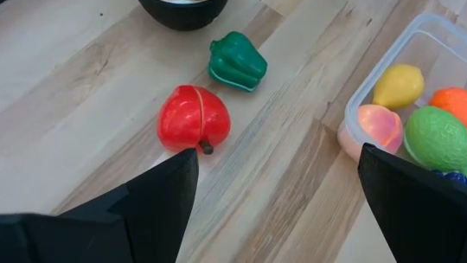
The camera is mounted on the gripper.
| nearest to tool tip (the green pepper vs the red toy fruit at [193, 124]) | the red toy fruit |
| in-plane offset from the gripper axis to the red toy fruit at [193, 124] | 5.4 cm left, 2.7 cm down |
